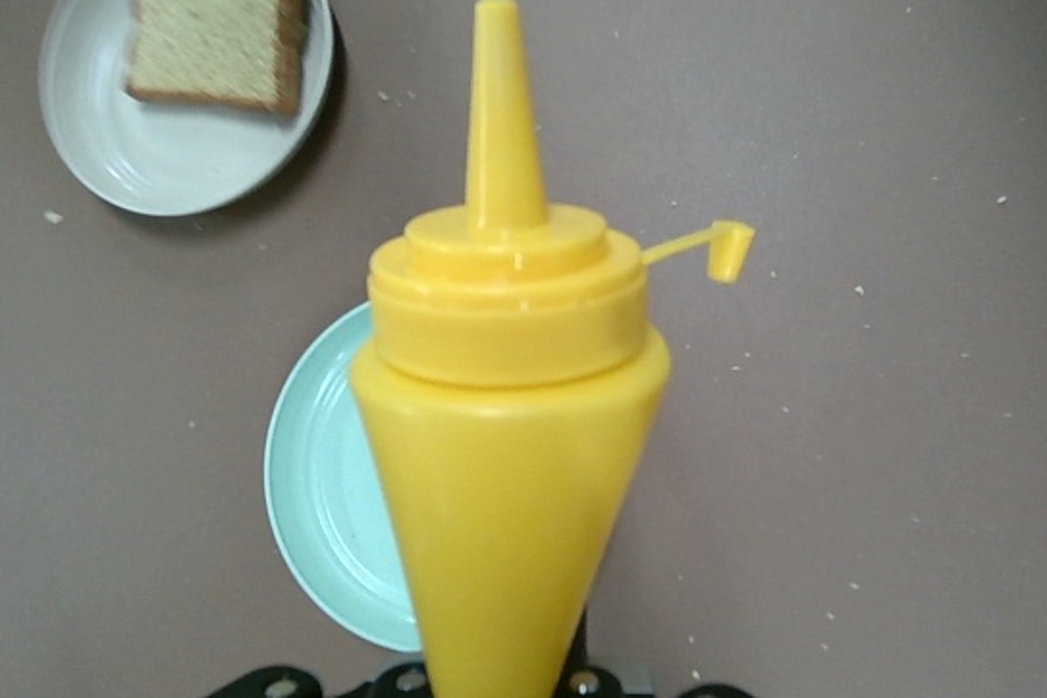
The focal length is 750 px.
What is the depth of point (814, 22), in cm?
42.3
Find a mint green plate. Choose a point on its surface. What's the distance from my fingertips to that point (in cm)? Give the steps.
Where the fingertips would meet: at (538, 627), depth: about 16.4 cm
Mint green plate: at (322, 488), depth: about 43.2 cm
Forward = object depth - fingertip depth = 43.2 - 16.4 = 26.8 cm
Right of the fingertips: about -14.3 cm
Down from the fingertips: about 1.7 cm
Distance = sqrt(forward^2 + right^2 + down^2) = sqrt(26.8^2 + (-14.3)^2 + 1.7^2) = 30.4 cm
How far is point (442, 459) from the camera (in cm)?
8.4
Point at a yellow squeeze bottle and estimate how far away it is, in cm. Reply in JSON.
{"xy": [511, 371], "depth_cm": 8.2}
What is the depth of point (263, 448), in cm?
45.1
